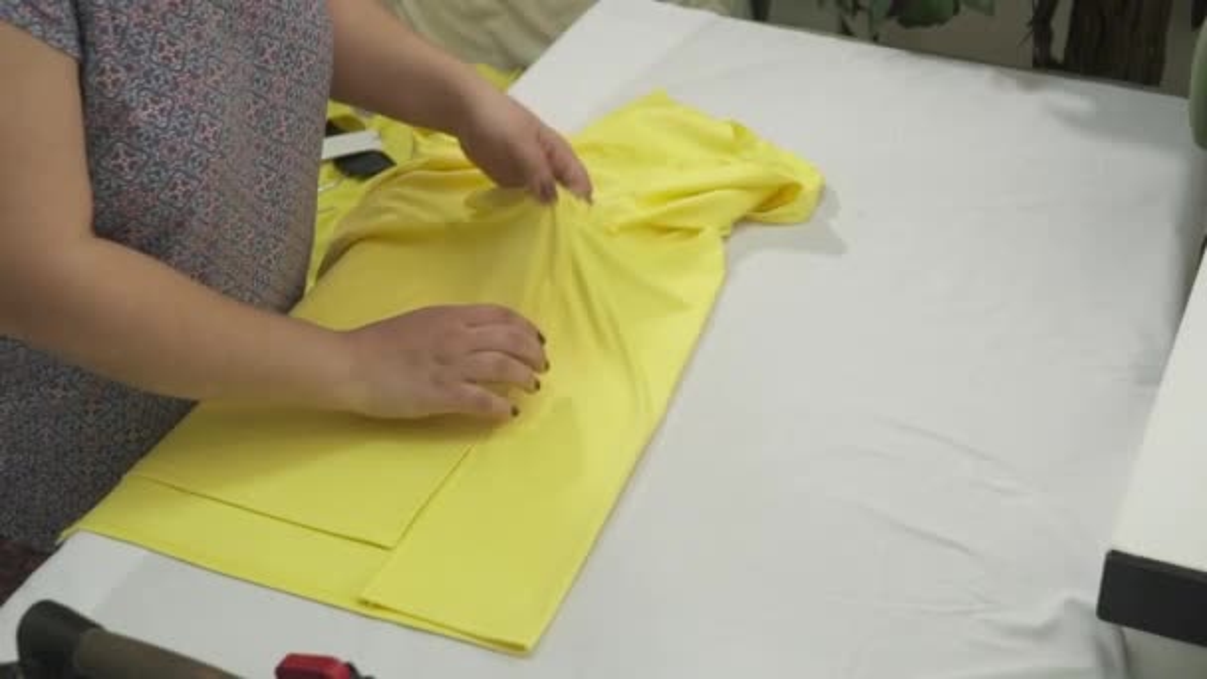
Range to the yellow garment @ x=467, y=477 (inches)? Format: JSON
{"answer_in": 65.2}
